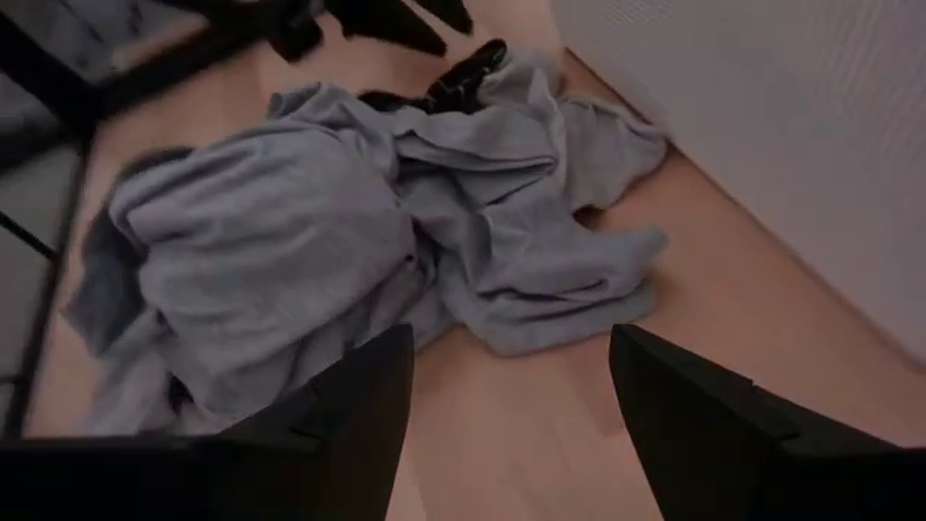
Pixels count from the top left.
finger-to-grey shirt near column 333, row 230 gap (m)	0.121
